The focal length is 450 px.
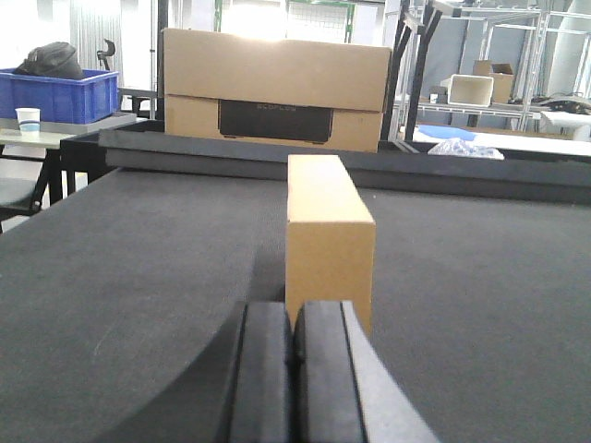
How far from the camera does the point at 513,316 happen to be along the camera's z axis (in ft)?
1.67

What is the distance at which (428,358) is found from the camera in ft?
1.37

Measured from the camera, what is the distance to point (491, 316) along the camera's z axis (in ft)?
1.65

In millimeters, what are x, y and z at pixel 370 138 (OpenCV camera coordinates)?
(187, -141, 1013)

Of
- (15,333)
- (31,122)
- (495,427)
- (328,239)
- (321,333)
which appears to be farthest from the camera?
(31,122)

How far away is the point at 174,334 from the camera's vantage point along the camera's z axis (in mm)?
420

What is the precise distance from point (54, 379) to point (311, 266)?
0.731ft

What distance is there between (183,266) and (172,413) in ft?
1.63

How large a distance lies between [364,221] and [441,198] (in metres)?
0.73

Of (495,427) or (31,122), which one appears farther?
(31,122)

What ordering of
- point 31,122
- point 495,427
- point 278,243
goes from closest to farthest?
point 495,427, point 278,243, point 31,122

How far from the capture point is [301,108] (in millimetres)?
988

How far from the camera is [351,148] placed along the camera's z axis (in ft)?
3.34

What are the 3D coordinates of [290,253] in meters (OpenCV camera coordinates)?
(0.003, 0.032, 0.289)

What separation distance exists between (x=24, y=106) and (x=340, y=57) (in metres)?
1.18

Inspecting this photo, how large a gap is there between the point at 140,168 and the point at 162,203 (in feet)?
0.78

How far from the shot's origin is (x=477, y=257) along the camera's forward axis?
0.67m

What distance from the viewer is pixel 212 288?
1.678 feet

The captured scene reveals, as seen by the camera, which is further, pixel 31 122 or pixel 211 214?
pixel 31 122

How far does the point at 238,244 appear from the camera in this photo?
2.105 feet

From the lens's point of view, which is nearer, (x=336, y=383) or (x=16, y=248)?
(x=336, y=383)

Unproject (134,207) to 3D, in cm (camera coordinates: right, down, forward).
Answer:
(-25.3, 0.8, 76.6)

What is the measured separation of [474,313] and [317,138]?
1.909 ft
